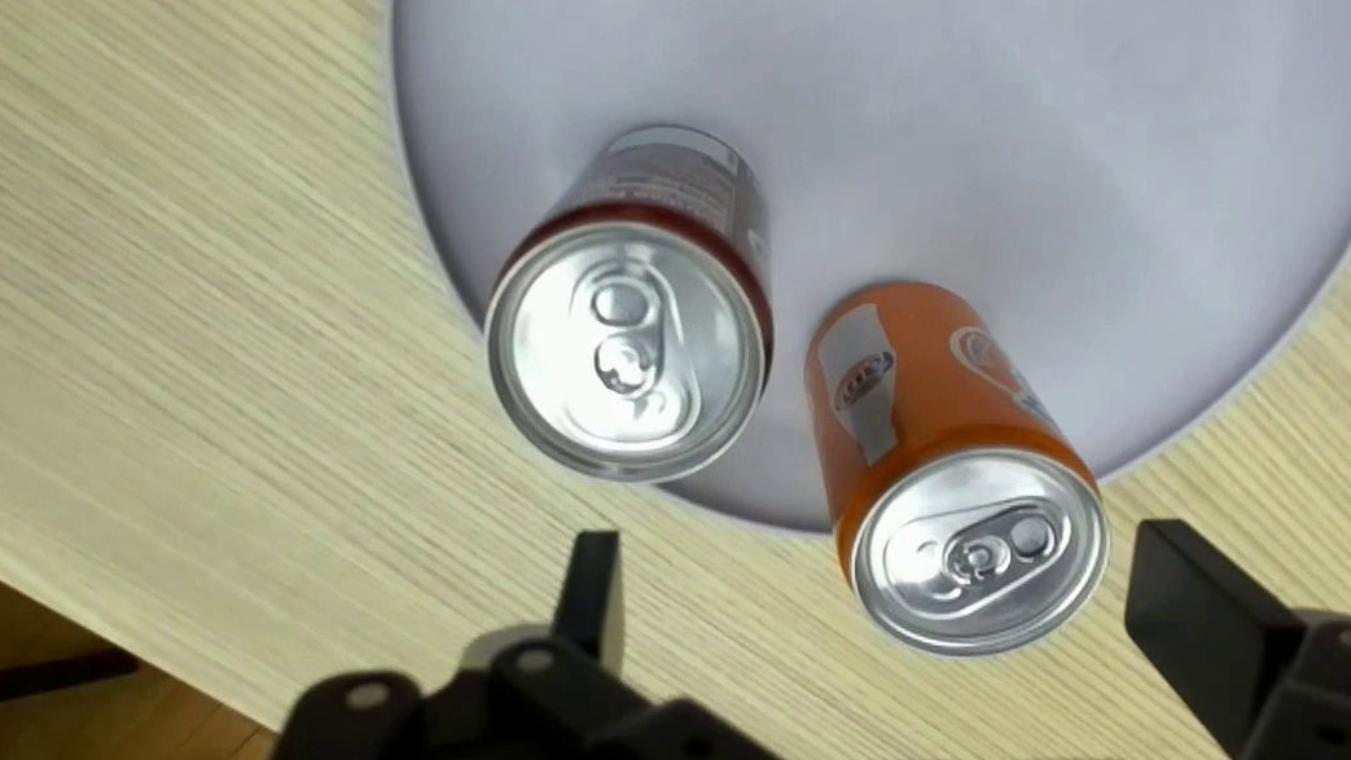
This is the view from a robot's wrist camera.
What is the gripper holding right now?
Nothing; it's open and empty

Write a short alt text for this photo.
Two drink cans stand on a round, pale tray on a light wood-grain table, with black gripper fingers in the foreground.

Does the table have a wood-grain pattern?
Yes, it does

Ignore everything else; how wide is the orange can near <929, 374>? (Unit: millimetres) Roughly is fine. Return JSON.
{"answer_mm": 55}

